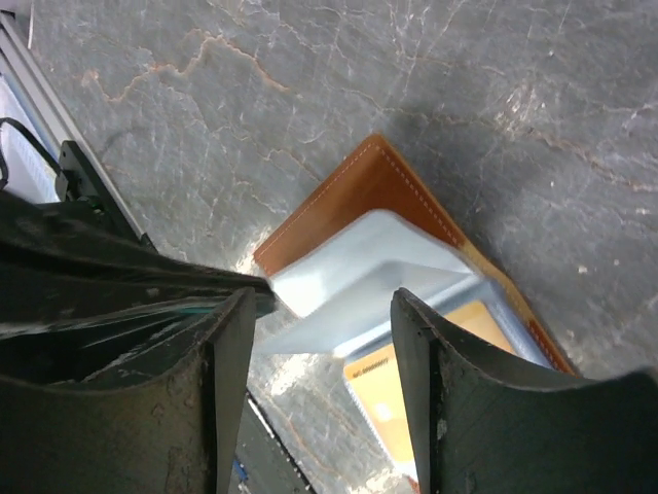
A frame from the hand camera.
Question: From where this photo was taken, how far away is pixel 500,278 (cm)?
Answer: approx. 16.7 centimeters

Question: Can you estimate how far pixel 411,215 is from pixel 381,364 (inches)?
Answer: approx. 2.9 inches

